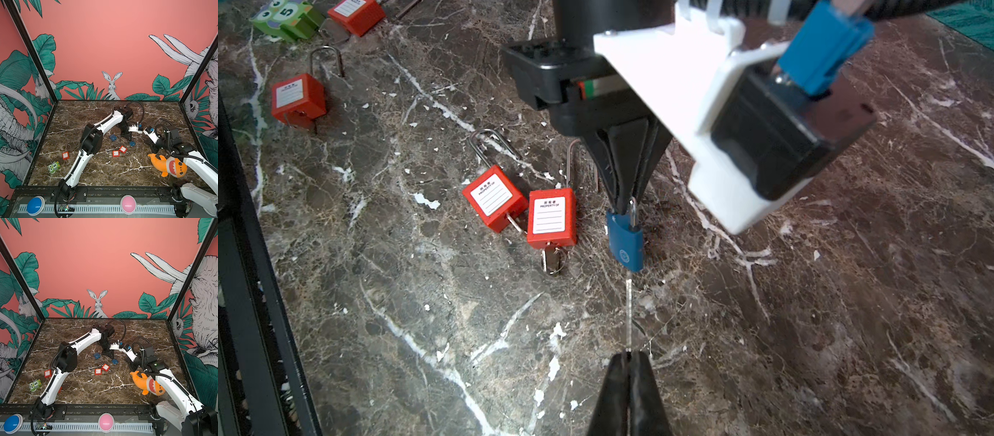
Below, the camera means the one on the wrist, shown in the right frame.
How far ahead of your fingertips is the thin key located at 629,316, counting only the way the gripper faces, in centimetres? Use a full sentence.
The gripper's remaining advance to be level with the thin key located at 629,316 is 10.8 centimetres.

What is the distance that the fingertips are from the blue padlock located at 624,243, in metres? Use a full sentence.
The blue padlock located at 624,243 is located 0.116 metres from the end effector's fingertips.

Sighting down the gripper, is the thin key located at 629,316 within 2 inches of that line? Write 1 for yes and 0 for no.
0

